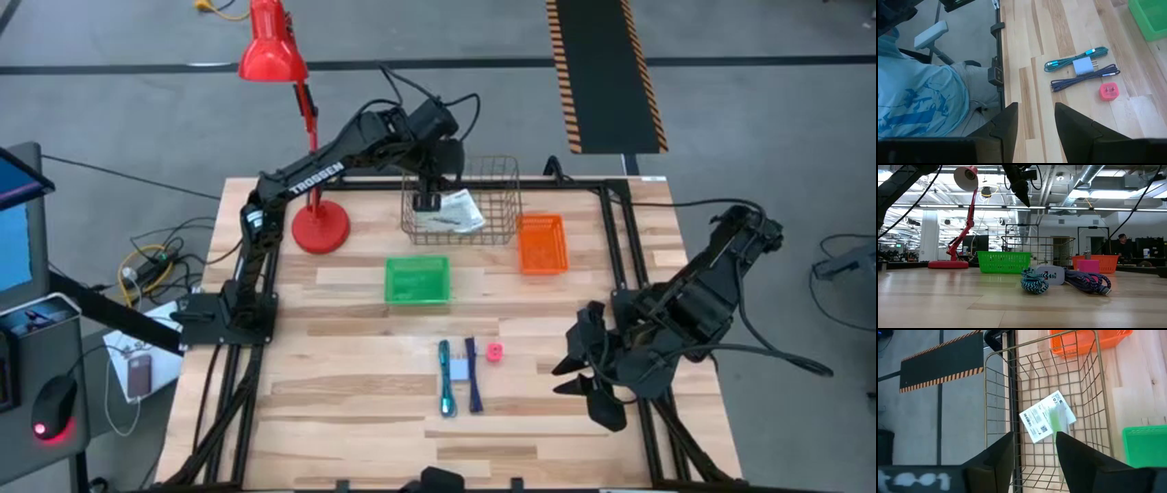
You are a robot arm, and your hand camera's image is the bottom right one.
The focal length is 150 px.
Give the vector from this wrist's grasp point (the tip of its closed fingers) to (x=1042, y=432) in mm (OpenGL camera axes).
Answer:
(35, -27, -240)

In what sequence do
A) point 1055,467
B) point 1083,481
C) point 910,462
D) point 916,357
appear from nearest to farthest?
point 1083,481 < point 1055,467 < point 910,462 < point 916,357

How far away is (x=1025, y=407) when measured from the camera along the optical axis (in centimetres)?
39.4

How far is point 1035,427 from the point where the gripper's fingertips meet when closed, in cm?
24.9

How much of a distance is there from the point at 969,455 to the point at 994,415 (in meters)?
0.479

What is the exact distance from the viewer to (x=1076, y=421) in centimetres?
33.8

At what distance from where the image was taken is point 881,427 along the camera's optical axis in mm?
2069

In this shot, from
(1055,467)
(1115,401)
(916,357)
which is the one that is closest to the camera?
(1115,401)

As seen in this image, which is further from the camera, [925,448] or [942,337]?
[942,337]

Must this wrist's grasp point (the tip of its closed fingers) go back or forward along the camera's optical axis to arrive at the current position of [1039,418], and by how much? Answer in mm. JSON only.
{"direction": "forward", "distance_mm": 245}

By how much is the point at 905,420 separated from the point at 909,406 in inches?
7.34

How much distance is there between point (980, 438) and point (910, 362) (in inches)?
62.18

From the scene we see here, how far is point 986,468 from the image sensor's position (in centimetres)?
5.7

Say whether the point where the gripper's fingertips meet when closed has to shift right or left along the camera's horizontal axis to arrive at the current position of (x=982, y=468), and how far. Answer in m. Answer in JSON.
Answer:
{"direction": "left", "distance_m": 0.026}

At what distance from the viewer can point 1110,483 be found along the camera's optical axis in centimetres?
4.9

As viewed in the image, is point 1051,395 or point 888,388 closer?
point 1051,395

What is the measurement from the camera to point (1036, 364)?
0.396m

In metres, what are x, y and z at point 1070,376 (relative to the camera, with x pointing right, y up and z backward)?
(0.116, 0.088, -0.359)

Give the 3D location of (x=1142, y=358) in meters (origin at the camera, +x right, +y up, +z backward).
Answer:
(0.252, 0.114, -0.305)

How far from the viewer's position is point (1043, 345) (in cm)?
39.2

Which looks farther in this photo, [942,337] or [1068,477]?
[942,337]

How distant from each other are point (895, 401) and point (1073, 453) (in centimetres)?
265.3

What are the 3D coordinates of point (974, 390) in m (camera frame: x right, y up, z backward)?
(-0.501, 0.223, -1.505)

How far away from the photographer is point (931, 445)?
1.643 m

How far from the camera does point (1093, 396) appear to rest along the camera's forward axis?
0.335 metres

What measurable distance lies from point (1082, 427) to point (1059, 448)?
26.3cm

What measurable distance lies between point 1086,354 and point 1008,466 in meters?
0.356
